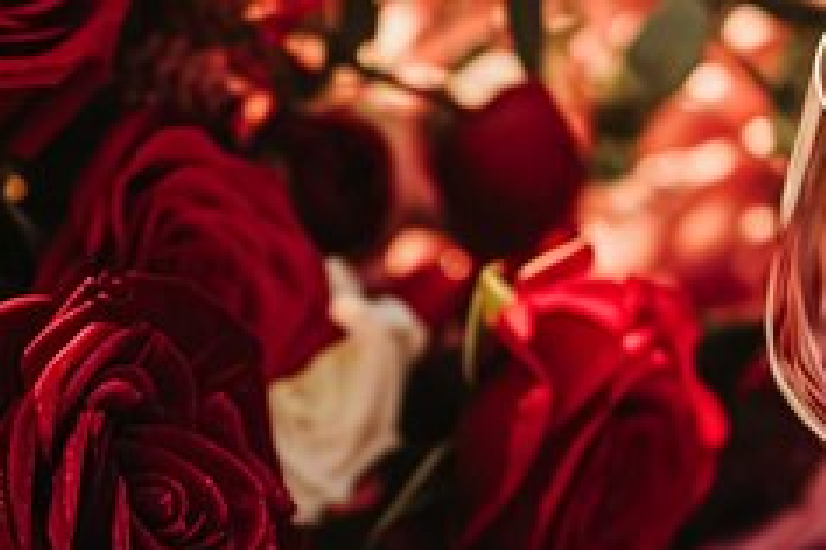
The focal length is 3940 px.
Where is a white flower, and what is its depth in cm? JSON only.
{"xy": [344, 397], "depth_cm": 82.4}
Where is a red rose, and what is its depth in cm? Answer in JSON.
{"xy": [99, 509], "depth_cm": 70.7}
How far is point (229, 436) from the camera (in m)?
0.721
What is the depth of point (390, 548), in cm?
82.5
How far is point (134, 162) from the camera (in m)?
0.760
